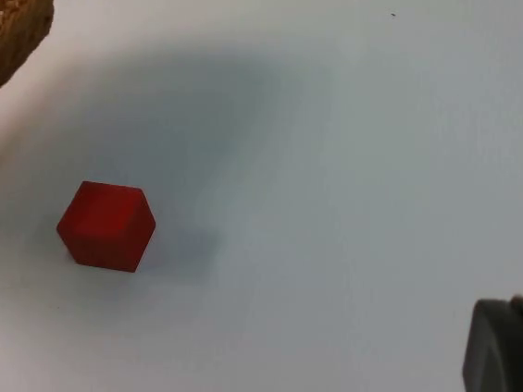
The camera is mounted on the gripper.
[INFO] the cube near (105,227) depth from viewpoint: 41.9 cm
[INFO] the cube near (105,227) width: 7.1 cm
